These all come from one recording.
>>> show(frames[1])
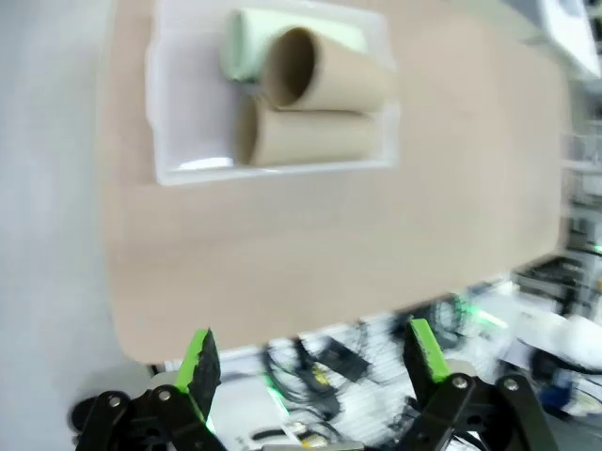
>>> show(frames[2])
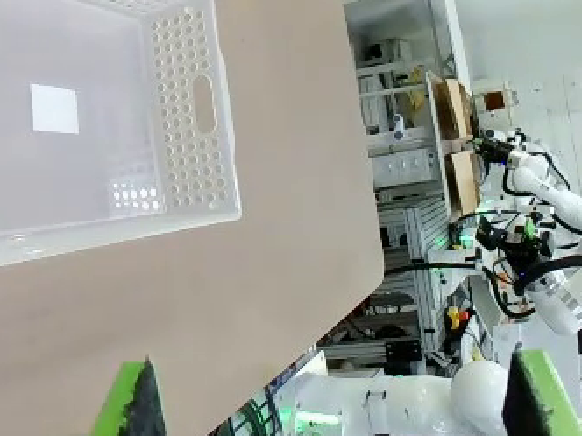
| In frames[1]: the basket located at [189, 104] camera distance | 384 mm |
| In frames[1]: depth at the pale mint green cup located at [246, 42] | 324 mm |
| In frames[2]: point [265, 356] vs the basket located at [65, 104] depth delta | 247 mm |
